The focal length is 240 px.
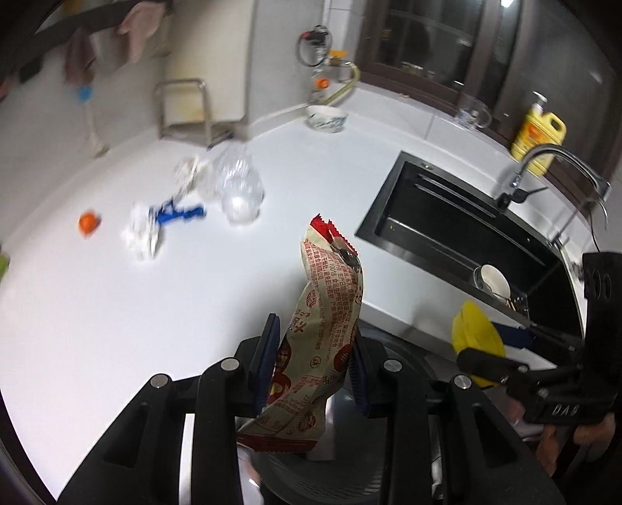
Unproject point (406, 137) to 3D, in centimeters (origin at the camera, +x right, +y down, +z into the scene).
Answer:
(28.7, -37.0, 60.9)

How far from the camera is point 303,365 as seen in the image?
9.0 cm

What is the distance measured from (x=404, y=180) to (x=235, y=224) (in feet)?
1.60

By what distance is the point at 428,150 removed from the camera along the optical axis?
1.956ft

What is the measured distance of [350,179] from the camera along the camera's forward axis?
1.416ft

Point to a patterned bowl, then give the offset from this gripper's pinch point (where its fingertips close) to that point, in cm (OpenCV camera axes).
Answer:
(326, 117), offset (4.0, -40.1, 39.8)

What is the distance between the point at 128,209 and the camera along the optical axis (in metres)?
0.31

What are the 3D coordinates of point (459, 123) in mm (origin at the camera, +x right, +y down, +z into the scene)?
(447, -415, 528)

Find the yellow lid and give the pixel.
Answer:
(476, 332)

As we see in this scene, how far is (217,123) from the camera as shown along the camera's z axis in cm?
47.3

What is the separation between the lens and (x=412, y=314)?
0.26 m

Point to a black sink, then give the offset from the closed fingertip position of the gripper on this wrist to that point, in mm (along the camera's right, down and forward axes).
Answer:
(458,233), offset (435, -114, 471)

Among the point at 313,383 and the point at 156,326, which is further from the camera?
the point at 156,326

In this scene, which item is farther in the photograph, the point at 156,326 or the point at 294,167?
the point at 294,167

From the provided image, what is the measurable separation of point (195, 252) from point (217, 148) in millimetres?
311

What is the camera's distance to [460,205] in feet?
1.81

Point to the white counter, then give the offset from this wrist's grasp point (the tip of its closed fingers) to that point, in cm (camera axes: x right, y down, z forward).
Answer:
(116, 311), offset (-22.4, 2.4, 7.2)

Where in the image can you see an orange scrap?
(89, 223)

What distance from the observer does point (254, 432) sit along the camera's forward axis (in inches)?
2.88

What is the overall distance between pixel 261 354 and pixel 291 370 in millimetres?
15

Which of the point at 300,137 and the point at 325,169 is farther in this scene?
the point at 300,137

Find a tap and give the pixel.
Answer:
[561, 151]

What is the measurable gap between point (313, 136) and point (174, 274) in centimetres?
48.2
